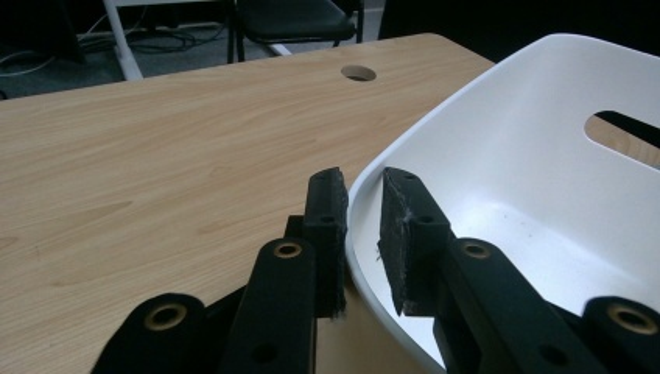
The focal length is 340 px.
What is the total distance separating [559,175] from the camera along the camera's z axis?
0.25 m

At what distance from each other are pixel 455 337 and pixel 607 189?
9.47 inches

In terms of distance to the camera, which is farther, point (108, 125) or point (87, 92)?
point (87, 92)

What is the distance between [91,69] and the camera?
1539mm

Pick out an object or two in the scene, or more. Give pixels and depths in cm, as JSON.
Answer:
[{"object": "tub", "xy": [528, 117], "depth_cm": 23.3}]

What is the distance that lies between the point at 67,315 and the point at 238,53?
3.257ft

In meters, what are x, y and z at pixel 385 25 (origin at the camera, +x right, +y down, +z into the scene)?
(0.238, -0.679, 1.415)

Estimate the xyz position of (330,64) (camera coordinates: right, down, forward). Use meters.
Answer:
(0.003, -0.174, 0.479)

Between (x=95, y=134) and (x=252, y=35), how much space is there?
77.6 cm

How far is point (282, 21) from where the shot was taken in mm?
1034

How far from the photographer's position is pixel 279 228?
26.3 cm

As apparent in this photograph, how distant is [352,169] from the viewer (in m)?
0.32

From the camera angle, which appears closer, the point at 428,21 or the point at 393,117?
the point at 393,117

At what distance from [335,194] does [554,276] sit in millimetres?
225

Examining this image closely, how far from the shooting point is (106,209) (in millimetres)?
257

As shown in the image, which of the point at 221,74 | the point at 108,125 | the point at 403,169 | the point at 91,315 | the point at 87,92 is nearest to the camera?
the point at 403,169

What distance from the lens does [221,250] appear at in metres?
0.24

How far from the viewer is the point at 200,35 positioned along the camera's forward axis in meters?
1.90
